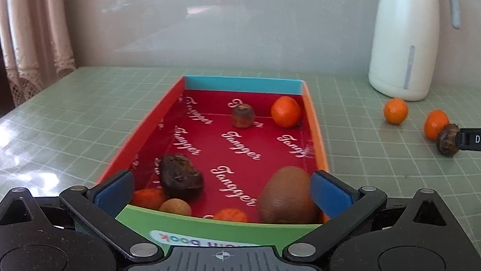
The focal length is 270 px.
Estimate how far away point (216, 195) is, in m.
0.245
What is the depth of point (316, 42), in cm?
52.8
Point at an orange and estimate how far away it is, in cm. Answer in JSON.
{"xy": [396, 110], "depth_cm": 32.6}
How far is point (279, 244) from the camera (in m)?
0.150
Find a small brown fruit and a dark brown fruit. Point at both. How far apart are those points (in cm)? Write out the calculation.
Small brown fruit: pixel (178, 207), depth ≈ 20.5 cm
Dark brown fruit: pixel (182, 181), depth ≈ 22.4 cm
Gap in the image plane ≈ 1.7 cm
Depth gap = 22.4 - 20.5 = 1.9 cm
Total distance = √(gap in the image plane² + depth gap²) = √(1.7² + 1.9²) = 2.5 cm
